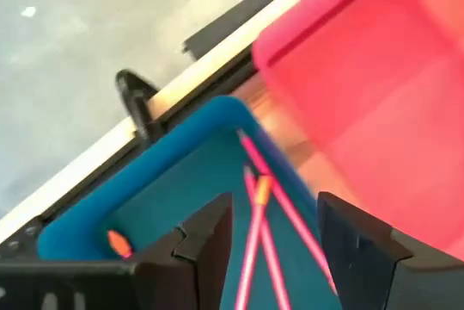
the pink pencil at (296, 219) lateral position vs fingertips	Right by 0.03 meters.
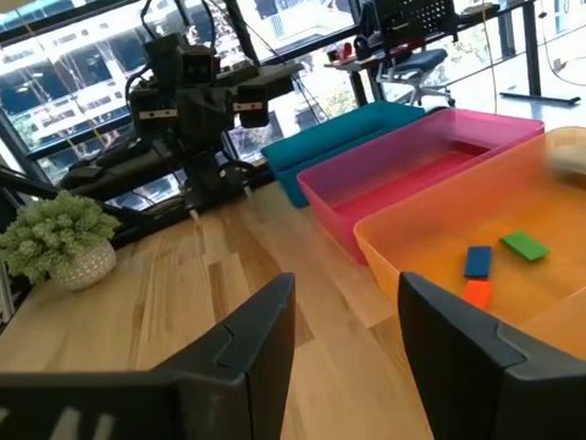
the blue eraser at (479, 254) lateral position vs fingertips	Right by 0.14 meters.
